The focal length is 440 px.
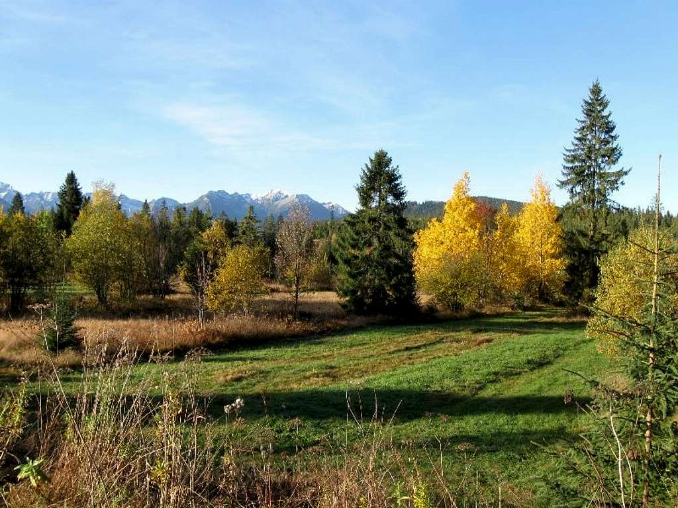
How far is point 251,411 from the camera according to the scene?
34.9ft

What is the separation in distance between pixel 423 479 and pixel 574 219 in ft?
113

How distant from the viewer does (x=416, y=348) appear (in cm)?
2100

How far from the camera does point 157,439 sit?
11.7ft

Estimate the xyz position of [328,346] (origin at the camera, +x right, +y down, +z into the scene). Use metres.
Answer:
(-0.52, 4.39, 20.84)

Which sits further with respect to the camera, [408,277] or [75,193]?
[75,193]

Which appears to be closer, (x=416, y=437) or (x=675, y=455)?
(x=675, y=455)

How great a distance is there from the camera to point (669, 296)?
15.2 ft

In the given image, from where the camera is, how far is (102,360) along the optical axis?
394 centimetres

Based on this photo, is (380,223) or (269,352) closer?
(269,352)

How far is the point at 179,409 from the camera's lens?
11.3 ft

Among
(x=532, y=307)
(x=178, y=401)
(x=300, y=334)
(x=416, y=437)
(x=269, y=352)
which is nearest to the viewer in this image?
(x=178, y=401)

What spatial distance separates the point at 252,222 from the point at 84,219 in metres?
28.6

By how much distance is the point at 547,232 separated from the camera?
32781 millimetres

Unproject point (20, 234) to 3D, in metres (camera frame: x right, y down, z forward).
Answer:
(-17.87, -1.10, 24.61)

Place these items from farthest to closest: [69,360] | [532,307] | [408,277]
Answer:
[532,307], [408,277], [69,360]

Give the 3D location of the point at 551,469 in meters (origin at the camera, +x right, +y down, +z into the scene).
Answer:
(3.82, 3.88, 7.87)

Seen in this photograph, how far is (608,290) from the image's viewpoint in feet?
53.7

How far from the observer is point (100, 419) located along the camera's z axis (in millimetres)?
3633

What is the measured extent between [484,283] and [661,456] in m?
28.6

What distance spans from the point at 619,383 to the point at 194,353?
29.7ft

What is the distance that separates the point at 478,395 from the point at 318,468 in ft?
27.9

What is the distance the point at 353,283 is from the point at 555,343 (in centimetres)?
1271
